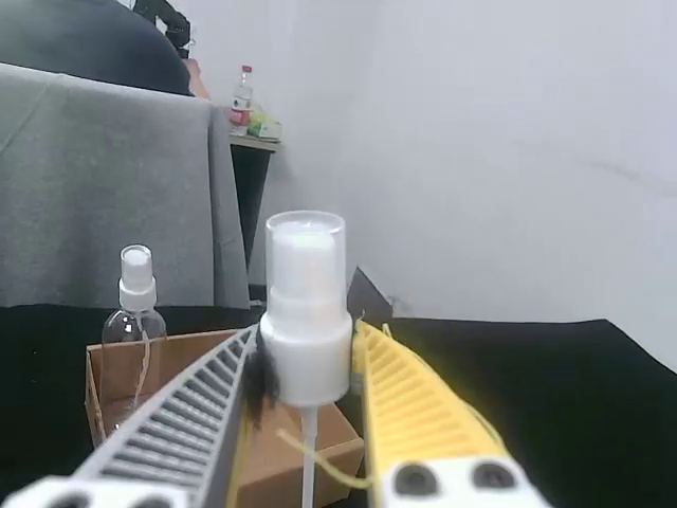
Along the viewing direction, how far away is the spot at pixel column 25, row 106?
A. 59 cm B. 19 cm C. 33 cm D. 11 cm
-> A. 59 cm
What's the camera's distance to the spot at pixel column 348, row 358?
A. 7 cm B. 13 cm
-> B. 13 cm
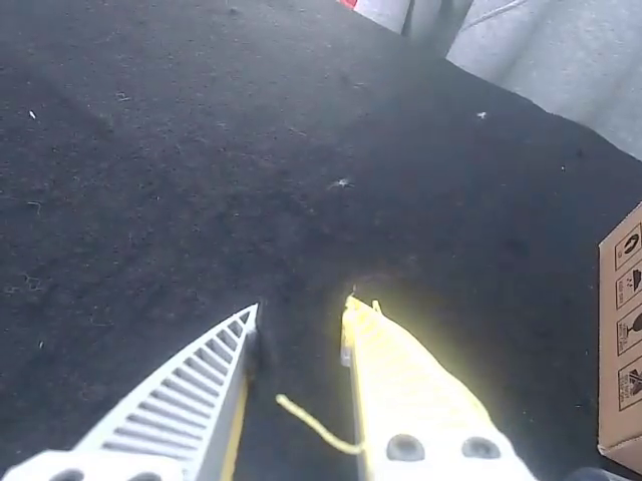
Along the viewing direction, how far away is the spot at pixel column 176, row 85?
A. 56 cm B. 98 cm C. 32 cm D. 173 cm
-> C. 32 cm
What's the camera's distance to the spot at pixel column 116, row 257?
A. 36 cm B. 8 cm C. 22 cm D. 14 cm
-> C. 22 cm
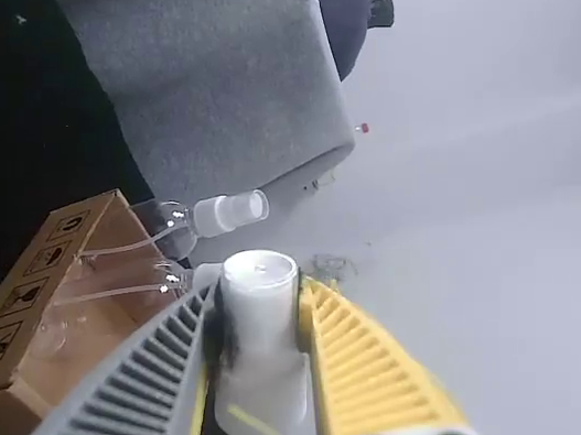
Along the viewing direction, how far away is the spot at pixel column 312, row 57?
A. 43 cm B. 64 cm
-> B. 64 cm
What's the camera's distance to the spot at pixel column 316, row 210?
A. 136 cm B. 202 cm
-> B. 202 cm
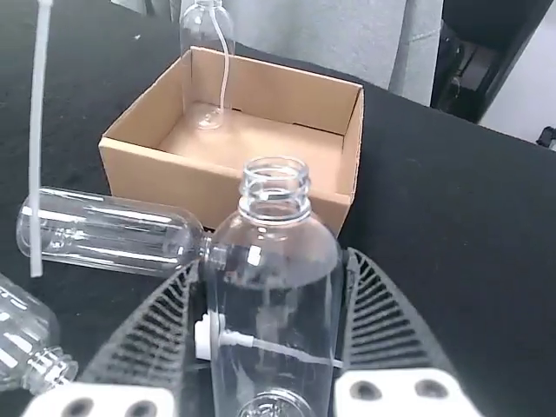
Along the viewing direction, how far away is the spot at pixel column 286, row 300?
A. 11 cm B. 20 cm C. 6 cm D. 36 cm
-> A. 11 cm
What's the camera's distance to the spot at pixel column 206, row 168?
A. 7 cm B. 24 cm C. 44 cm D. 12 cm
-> B. 24 cm
